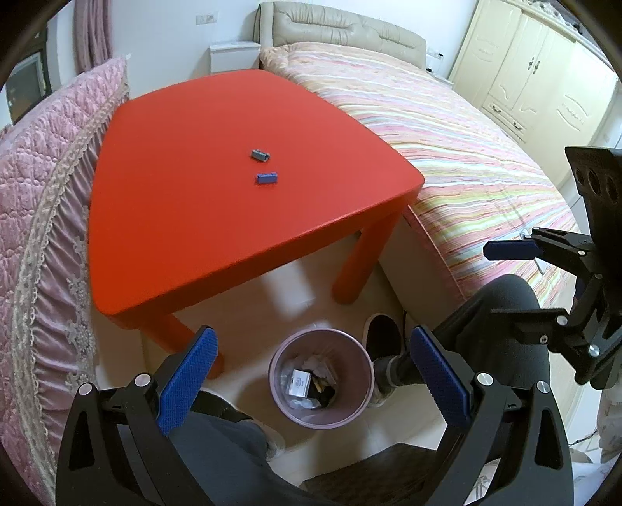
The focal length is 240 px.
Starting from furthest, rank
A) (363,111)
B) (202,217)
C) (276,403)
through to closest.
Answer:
(363,111) → (276,403) → (202,217)

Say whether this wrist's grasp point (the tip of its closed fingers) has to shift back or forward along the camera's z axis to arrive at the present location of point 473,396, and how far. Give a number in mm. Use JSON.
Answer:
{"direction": "back", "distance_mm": 71}

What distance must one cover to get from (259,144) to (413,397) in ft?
2.515

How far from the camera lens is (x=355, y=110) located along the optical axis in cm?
62.3

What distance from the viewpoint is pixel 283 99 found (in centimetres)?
46.3

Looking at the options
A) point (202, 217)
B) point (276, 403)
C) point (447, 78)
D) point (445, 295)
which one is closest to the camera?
point (202, 217)

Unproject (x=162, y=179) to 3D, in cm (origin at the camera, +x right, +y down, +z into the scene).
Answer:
(-21.2, -11.9, 27.3)

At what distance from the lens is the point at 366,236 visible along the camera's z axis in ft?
1.676

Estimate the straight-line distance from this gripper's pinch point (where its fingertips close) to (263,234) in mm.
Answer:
147

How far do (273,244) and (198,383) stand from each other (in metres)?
0.177

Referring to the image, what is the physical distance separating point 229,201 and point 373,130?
492mm

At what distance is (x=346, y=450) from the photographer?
50.7cm

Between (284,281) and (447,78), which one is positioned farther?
(447,78)

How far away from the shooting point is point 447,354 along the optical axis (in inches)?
3.19

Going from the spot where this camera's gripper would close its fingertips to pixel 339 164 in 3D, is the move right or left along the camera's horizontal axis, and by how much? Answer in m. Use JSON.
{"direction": "right", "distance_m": 0.039}

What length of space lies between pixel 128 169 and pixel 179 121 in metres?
0.167

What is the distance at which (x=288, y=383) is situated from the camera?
0.539 metres

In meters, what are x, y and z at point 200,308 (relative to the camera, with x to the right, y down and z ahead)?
(-0.337, 0.130, 0.647)

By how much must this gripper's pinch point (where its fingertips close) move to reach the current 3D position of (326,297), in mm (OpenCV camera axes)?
(41, 68, 609)

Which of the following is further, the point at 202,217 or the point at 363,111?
the point at 363,111

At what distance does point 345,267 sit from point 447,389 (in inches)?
22.90

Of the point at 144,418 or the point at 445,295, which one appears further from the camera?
the point at 445,295

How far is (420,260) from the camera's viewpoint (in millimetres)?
525

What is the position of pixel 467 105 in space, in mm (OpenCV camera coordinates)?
(1247, -1285, 1313)

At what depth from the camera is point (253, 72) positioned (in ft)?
1.933

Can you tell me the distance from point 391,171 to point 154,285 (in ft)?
1.207

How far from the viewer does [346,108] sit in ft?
2.079
